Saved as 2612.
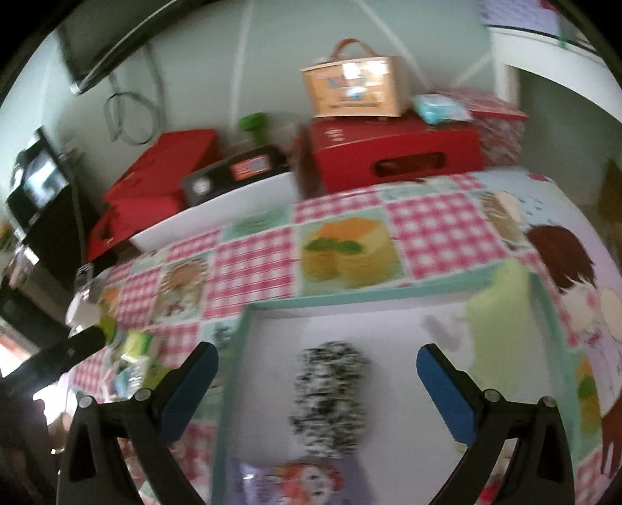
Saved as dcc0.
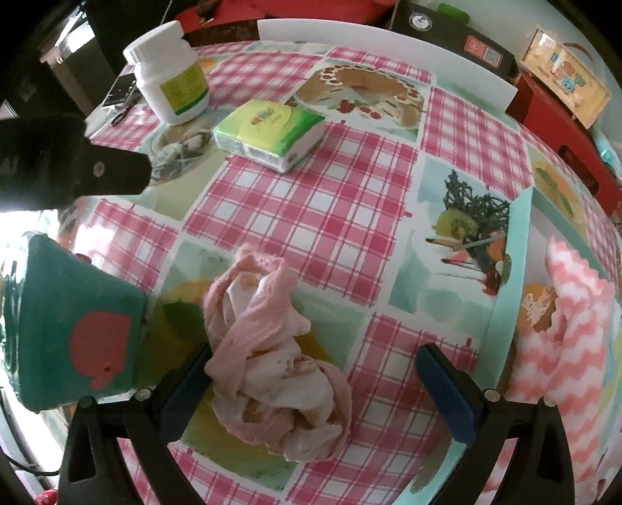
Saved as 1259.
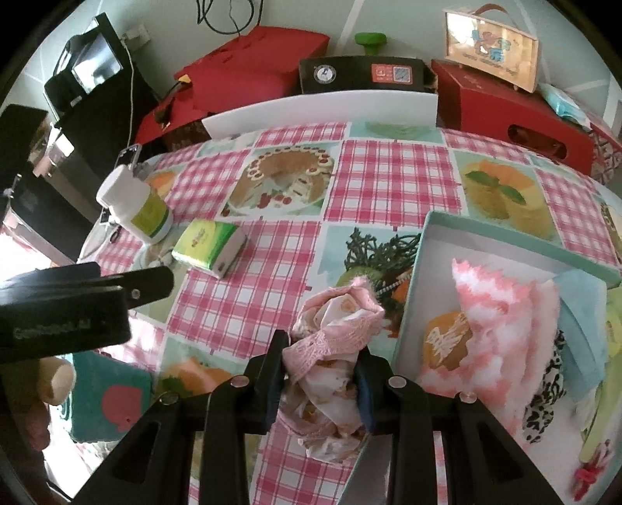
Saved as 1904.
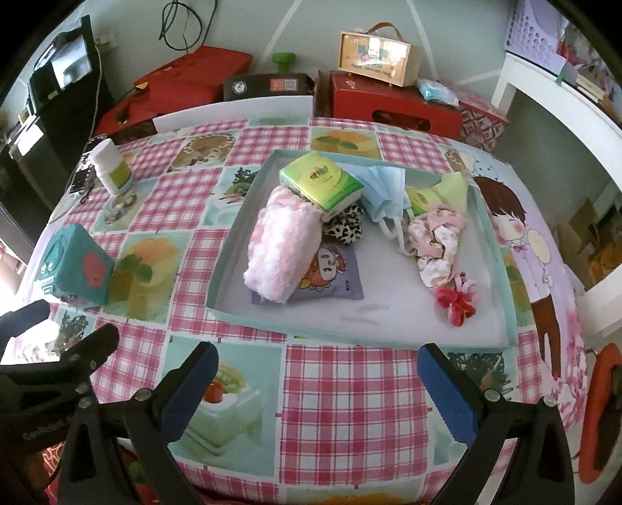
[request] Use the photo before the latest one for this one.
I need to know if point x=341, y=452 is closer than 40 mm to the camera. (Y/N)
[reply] N.
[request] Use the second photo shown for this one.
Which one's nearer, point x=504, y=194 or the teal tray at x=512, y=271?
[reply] The teal tray at x=512, y=271.
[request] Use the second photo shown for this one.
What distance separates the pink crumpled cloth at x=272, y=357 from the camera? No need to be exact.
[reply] ~86 mm.
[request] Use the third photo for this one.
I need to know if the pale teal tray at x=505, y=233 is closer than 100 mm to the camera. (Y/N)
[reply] N.
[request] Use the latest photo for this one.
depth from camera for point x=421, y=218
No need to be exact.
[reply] ~232 mm.
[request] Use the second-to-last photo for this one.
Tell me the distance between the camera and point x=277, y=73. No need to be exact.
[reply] ~262 mm.
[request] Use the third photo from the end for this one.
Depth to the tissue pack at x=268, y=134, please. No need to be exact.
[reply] ~127 mm.
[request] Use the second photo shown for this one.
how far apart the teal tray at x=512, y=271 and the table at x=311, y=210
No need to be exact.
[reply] ~126 mm.
